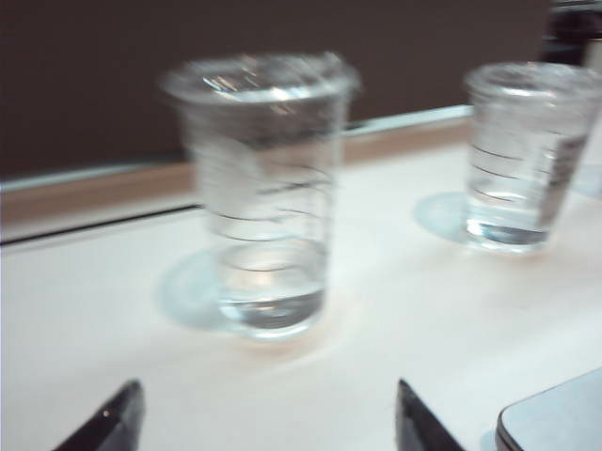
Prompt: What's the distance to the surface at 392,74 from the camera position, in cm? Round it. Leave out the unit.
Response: 57

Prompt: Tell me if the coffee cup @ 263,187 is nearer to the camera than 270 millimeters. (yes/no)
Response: yes

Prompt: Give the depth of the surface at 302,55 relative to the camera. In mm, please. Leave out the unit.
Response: 511

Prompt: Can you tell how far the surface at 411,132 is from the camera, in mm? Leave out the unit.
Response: 631

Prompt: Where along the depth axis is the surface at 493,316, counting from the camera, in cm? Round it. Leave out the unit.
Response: 27

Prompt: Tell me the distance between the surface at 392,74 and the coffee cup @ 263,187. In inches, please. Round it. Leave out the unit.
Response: 17

